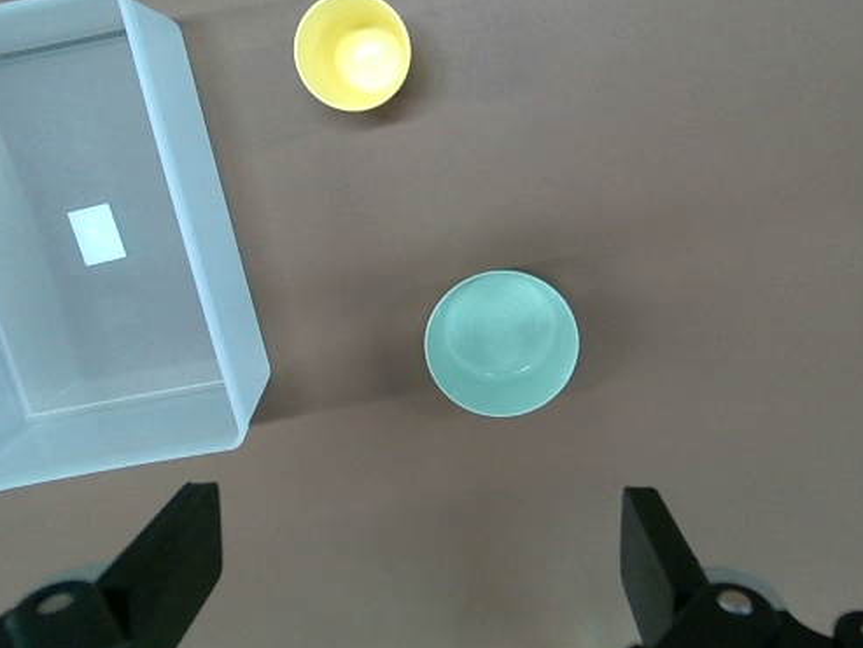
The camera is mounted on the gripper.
In the image from the wrist camera, what shift lines the gripper up on the yellow cup at (350, 35)? A rough figure will do. Shift 3 inches to the left and 7 inches up.
What's the spacing between the jaw tips and the mint-green bowl at (503, 333)? A rough figure will do. Something like 16 inches.
How far should the end effector advance along its axis to be level with the yellow cup at (350, 35)? A rough figure will do. Approximately 15 inches.
